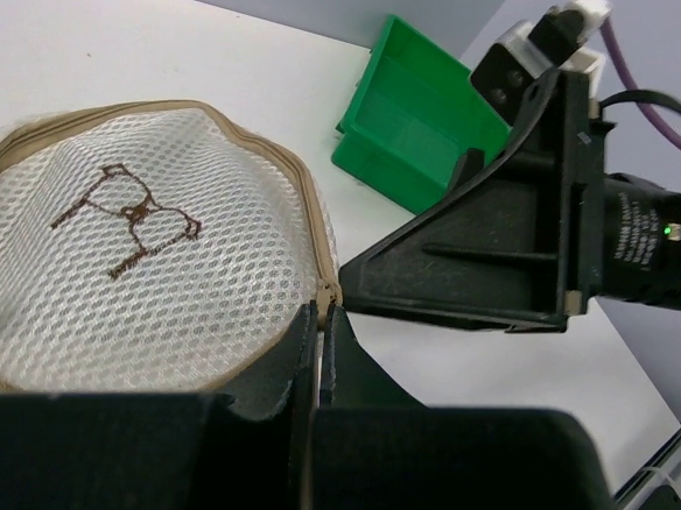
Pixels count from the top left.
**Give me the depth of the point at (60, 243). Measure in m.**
0.165 m

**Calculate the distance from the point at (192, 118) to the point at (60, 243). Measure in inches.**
3.2 in

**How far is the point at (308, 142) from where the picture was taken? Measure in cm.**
52.6 cm

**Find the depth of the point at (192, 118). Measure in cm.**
20.9 cm

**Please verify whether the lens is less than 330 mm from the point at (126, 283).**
Yes

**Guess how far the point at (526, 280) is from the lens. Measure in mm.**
173 mm

